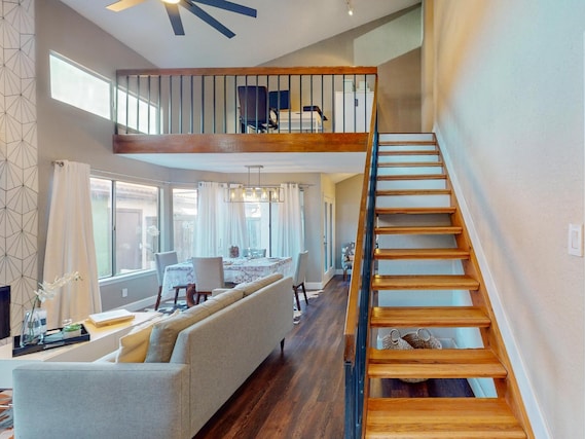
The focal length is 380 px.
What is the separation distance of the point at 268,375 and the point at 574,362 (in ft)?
8.11

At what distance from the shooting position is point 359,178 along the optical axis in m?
9.60

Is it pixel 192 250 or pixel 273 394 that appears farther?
pixel 192 250

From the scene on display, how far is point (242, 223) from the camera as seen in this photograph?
7417mm

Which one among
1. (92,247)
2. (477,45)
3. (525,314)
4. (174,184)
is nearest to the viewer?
(525,314)

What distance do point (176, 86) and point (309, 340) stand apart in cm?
504

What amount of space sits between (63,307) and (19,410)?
2287 millimetres

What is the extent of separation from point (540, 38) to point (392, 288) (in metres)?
1.71

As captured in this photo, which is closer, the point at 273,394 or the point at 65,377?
the point at 65,377

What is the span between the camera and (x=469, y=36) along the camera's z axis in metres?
3.30

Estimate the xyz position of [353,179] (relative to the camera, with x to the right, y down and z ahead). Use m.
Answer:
(1.54, -1.02, 9.62)

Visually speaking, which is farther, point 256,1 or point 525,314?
point 256,1

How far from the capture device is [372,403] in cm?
218

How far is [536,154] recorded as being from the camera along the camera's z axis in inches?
75.8

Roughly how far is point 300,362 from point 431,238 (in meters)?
1.77

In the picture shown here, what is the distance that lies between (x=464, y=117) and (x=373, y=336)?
222cm

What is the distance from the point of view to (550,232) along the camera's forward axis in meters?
1.77

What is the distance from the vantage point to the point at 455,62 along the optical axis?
3.85m

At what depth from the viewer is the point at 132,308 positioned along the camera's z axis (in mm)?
5793

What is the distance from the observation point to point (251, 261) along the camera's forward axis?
224 inches

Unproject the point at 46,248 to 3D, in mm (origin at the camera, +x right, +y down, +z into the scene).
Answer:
(-2672, 313, 4113)

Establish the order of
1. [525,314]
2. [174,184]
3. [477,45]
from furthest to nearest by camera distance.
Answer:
[174,184] > [477,45] > [525,314]

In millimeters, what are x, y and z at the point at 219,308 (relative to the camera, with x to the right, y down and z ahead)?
(-547, 669, 2833)
